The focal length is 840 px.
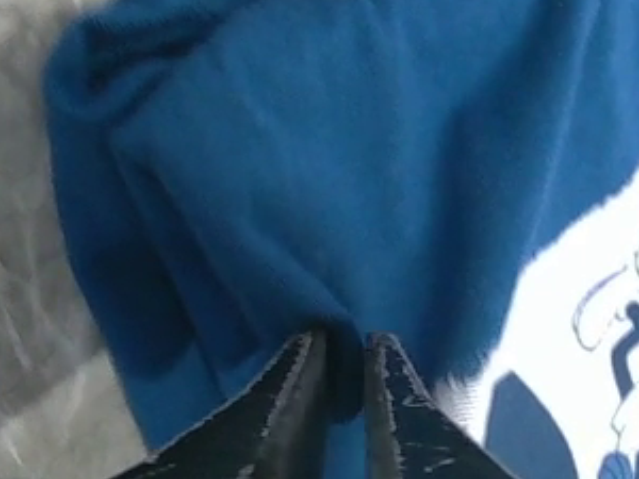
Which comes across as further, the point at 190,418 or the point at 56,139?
the point at 190,418

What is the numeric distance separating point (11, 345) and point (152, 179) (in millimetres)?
37

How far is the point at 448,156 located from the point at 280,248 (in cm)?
5.0

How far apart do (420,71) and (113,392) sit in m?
0.088

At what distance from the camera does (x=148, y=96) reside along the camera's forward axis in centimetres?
14.2

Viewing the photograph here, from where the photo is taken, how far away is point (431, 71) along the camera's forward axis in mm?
173

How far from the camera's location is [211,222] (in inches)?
5.74

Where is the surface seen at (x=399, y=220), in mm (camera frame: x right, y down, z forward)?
(17, -4, 173)

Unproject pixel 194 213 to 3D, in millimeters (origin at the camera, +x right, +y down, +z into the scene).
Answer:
(-21, -4, 145)

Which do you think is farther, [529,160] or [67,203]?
[529,160]

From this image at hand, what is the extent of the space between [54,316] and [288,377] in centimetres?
5.4

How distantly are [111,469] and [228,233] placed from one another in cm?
5.7

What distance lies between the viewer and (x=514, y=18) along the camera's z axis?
18.5 centimetres

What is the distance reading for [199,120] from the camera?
14.2 cm

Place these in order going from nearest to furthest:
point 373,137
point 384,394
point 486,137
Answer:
point 384,394, point 373,137, point 486,137

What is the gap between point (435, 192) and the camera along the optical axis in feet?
0.591

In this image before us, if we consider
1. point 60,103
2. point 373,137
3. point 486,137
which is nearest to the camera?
point 60,103

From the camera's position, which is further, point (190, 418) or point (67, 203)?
point (190, 418)

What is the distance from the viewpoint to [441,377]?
7.07 inches

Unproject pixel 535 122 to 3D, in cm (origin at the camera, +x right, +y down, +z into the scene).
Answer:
(4.9, -2.7, 18.7)

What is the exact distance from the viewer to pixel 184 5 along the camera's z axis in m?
0.146

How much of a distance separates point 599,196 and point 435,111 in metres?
0.074

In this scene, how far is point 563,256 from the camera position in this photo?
0.711 feet
